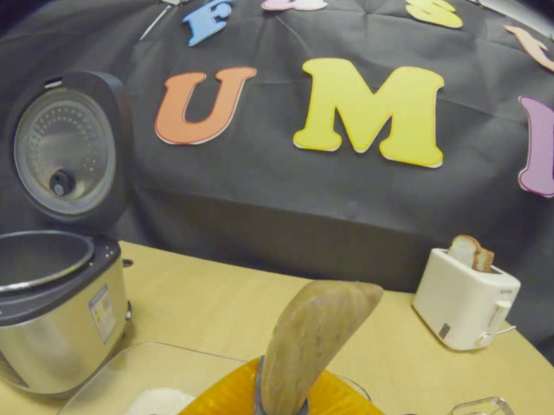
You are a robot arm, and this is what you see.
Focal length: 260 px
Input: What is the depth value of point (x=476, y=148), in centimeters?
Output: ~48.9 cm
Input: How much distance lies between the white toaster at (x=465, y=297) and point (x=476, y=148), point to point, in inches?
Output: ~16.0 in
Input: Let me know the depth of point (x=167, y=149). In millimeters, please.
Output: ~786 mm
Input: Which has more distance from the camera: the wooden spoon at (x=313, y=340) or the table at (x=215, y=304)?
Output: the table
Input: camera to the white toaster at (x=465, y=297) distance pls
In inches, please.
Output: ~13.2 in
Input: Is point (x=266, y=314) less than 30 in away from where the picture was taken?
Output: yes
